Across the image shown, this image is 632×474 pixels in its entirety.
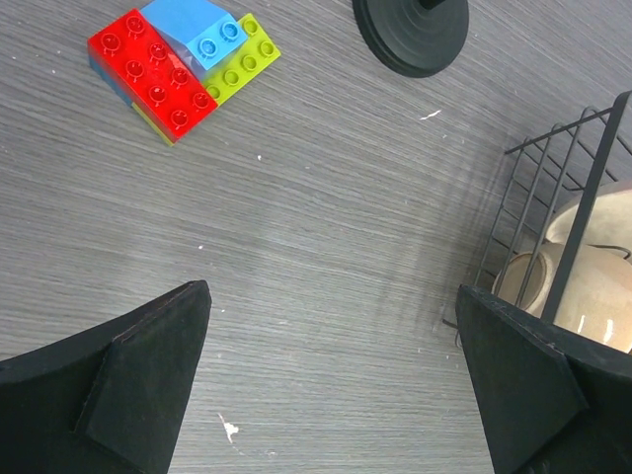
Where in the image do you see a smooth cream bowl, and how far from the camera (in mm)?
(591, 297), 284 mm

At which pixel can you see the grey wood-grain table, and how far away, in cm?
[315, 197], 31.9 cm

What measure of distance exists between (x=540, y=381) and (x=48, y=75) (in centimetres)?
28.1

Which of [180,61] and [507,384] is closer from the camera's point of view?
[507,384]

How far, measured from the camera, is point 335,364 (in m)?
0.331

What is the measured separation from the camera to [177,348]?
0.398ft

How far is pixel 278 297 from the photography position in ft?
1.015

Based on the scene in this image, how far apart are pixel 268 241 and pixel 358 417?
0.534 feet

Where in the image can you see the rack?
[594, 179]

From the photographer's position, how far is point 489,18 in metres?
0.388

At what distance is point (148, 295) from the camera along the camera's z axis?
0.893 feet

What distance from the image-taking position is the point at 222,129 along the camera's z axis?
28.8 cm

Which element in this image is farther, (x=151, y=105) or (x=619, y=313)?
(x=619, y=313)

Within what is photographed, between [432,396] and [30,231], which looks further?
[432,396]

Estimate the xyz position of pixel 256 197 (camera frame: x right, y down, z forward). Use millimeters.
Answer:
(-41, -28, 299)

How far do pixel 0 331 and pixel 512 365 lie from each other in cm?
26.2

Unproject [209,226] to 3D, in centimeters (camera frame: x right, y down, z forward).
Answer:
(-7.0, -0.7, 28.7)

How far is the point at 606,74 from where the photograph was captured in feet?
1.545

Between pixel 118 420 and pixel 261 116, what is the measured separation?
242 mm

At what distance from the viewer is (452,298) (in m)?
0.381
